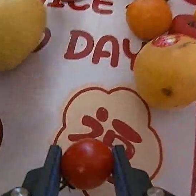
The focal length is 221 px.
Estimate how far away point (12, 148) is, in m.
0.157
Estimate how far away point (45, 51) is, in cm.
18.7
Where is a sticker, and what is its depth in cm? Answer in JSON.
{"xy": [165, 40], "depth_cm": 13.2}
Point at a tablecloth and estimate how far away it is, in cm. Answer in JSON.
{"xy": [13, 170], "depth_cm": 15.0}
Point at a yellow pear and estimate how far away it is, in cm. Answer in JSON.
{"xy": [2, 28], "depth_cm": 13.8}
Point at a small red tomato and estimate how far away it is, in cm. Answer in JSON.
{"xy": [87, 163], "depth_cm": 10.4}
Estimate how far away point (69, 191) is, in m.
0.145
